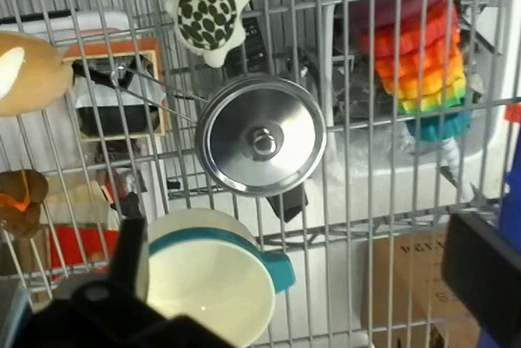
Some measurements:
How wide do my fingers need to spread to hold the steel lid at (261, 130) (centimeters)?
10 cm.

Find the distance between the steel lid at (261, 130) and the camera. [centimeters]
41 cm.

